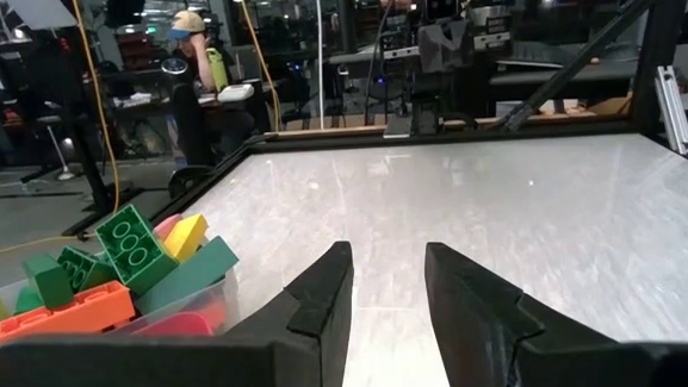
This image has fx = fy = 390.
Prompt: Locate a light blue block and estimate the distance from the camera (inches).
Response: The camera can't see the light blue block from here.

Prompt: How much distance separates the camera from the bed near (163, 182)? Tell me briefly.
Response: I'd need a view that shows the bed, and this one doesn't.

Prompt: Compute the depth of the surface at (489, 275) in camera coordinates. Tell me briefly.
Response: In this image, the depth of the surface at (489, 275) is roughly 3.2 inches.

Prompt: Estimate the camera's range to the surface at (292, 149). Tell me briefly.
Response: The surface at (292, 149) appears at a camera distance of 30.5 inches.

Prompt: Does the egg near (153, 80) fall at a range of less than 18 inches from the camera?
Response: I don't see the egg anywhere in the frame.

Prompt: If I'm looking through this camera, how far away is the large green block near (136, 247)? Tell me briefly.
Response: The distance from the camera to the large green block near (136, 247) is 10.8 inches.

